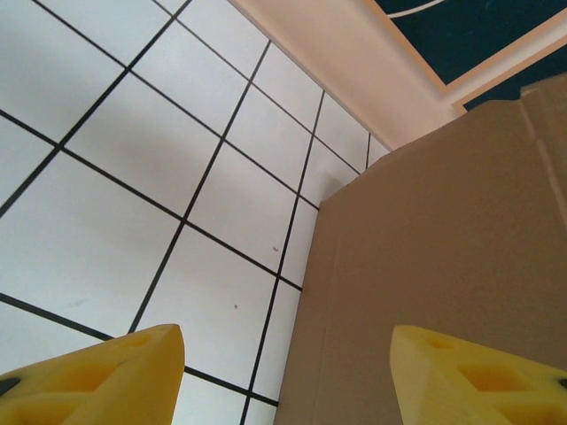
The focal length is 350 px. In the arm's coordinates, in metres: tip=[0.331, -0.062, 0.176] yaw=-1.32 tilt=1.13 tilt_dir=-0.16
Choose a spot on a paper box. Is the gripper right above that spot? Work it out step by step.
Paper box: at (443, 248)
Going straight down, the gripper lands at: (102, 378)
Error right in the image ≈ 0.155 m
Error up in the image ≈ 0.079 m
Image right, in the arm's axes = (cos(yaw), sin(yaw)) = (cos(-1.32), sin(-1.32)) = (0.248, -0.969)
Image up, in the arm's axes = (-sin(yaw), cos(yaw)) = (0.969, 0.248)
Move = error right · image right + error up · image up = 0.155 · (0.248, -0.969) + 0.079 · (0.969, 0.248) = (0.115, -0.131) m
Goal = tip + move = (0.331, -0.062) + (0.115, -0.131) = (0.446, -0.193) m
Distance to move = √(0.115² + (-0.131)²) = 0.174 m
Lined up (within 0.02 m)? 0.174 ≥ 0.02, so no
